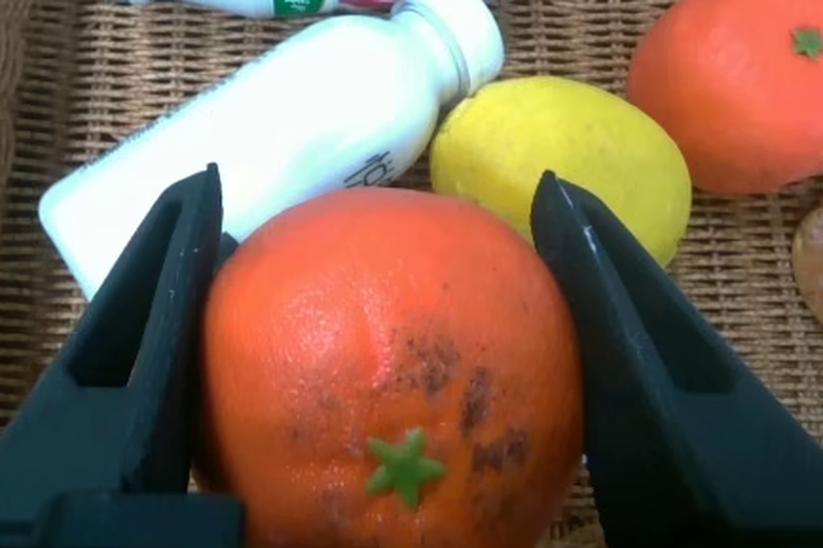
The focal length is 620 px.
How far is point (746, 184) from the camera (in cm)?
20.7
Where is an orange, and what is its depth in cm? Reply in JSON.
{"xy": [391, 435], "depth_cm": 8.4}
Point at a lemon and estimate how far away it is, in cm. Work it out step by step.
Position in the image: (537, 124)
Edges: (436, 138), (689, 185)
Size in pixels = sqrt((689 - 436)^2 + (185 - 138)^2) = 257 px
True size: about 7.5 cm
Distance from the camera = focal length * true size / size in pixels = 620 * 7.5 / 257 = 18.1 cm
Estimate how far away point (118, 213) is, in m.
0.17
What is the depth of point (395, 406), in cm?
8.4
